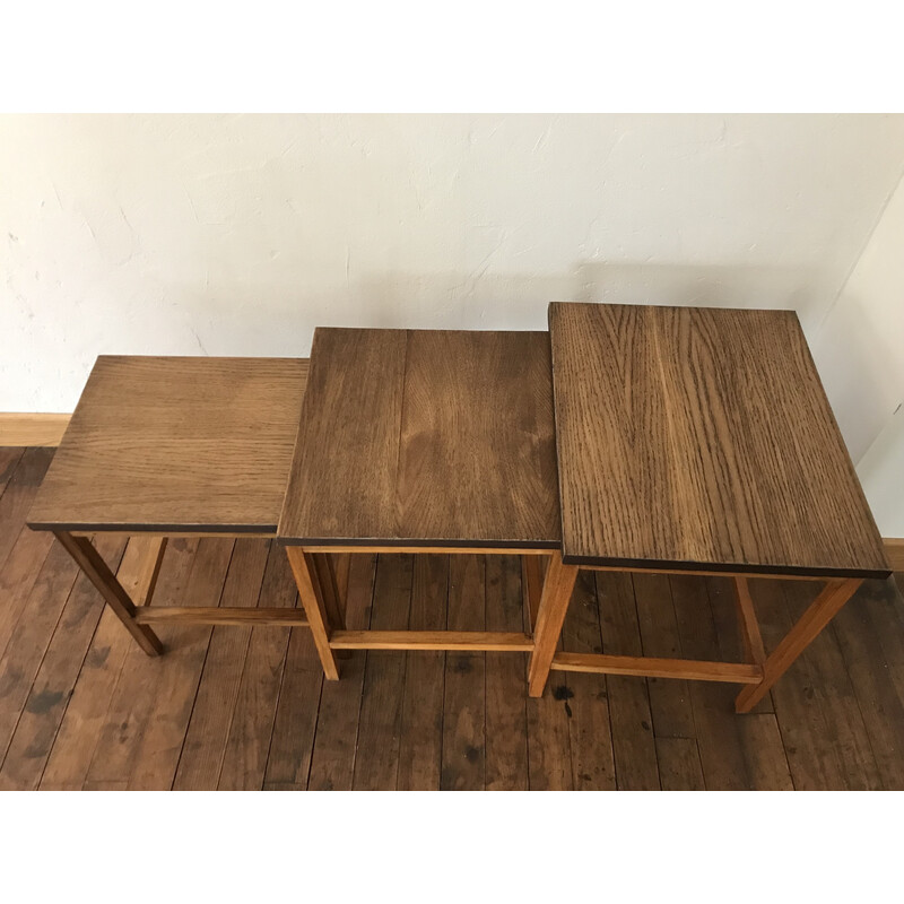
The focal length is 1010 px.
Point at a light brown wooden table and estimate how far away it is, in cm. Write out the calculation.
Pixel: (703, 472)
Edge pixels: (622, 306), (791, 662)
Apparent size = √((791 − 622)² + (662 − 306)²) = 394 px
Real size ≈ 52.5 cm
Depth = focal length × real size / apparent size = 1010 × 52.5 / 394 = 134.6 cm
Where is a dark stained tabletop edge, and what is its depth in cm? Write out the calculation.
Pixel: (727, 566)
Edge pixels: (562, 559), (889, 573)
Apparent size = √((889 − 562)² + (573 − 559)²) = 327 px
Real size ≈ 40.4 cm
Depth = focal length × real size / apparent size = 1010 × 40.4 / 327 = 124.8 cm
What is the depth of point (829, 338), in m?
1.666
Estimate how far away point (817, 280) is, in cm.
160.0
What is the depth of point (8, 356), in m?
1.798
